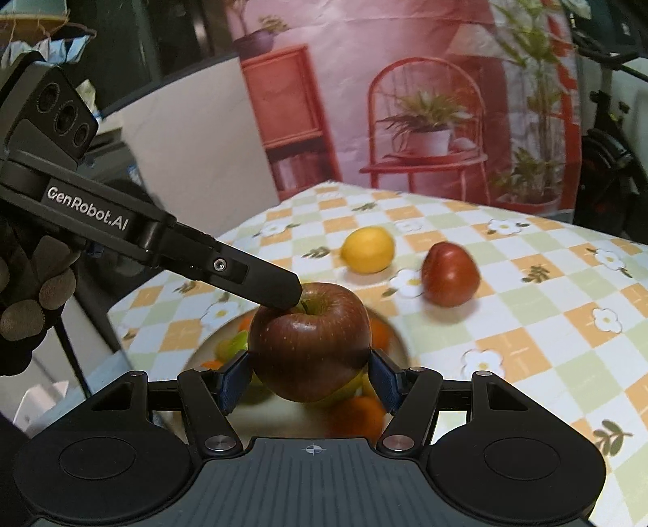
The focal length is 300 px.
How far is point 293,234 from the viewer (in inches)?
19.85

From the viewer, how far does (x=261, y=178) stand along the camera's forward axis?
120.6cm

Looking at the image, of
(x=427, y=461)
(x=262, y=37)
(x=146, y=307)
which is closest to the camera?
(x=427, y=461)

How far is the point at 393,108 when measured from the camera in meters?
0.79

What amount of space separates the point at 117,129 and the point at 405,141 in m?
1.21

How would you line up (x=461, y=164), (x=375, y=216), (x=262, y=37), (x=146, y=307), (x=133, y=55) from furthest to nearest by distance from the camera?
1. (x=133, y=55)
2. (x=461, y=164)
3. (x=262, y=37)
4. (x=375, y=216)
5. (x=146, y=307)

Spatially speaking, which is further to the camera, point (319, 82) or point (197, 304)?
point (319, 82)

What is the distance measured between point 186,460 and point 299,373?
7.3 centimetres

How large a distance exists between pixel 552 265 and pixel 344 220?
0.34 metres

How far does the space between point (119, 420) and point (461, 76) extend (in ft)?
3.53

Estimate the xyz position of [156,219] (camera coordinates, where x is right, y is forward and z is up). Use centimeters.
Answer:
(-4.9, 8.6, 2.0)

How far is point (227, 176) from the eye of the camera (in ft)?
3.94

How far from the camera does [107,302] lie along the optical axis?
34.83 inches

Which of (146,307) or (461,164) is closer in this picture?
(146,307)

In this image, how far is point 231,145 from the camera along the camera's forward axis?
112.6cm

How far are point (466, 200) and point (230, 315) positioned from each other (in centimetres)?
93.3

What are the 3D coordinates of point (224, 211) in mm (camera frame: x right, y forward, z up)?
(-385, 1291, 320)

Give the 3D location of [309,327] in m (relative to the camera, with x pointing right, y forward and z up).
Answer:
(-0.001, 0.120, -0.018)

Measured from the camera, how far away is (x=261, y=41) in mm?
669

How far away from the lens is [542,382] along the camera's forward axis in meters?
0.18

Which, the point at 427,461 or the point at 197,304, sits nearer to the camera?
the point at 427,461

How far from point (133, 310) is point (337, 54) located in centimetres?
84.1

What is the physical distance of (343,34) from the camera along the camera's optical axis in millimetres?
655
